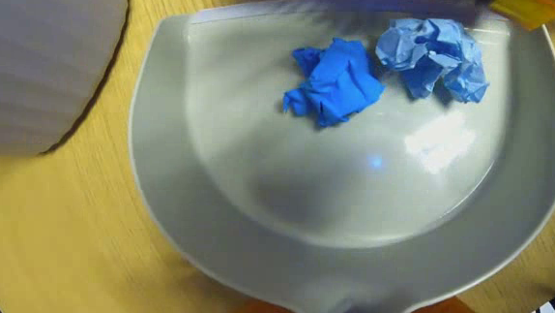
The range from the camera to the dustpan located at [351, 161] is 14 cm.
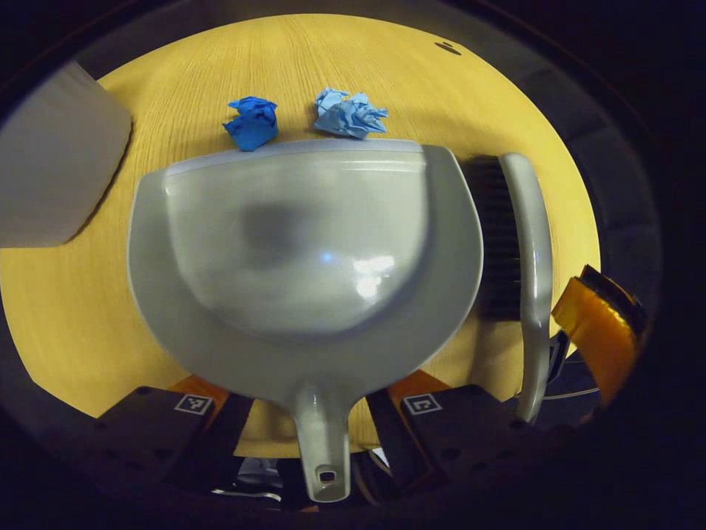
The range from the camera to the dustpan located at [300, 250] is 14 cm.
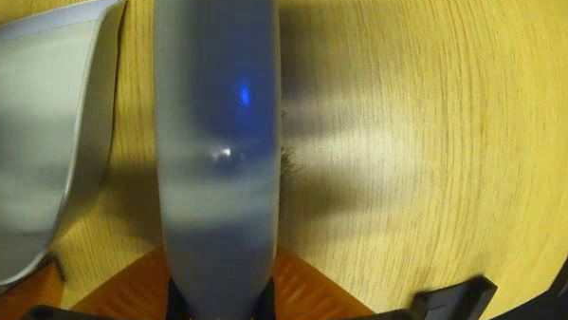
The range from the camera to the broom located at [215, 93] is 8 cm.
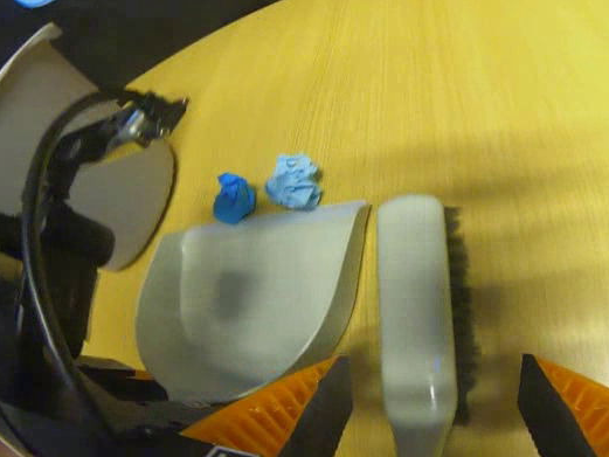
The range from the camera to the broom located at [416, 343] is 16 cm.
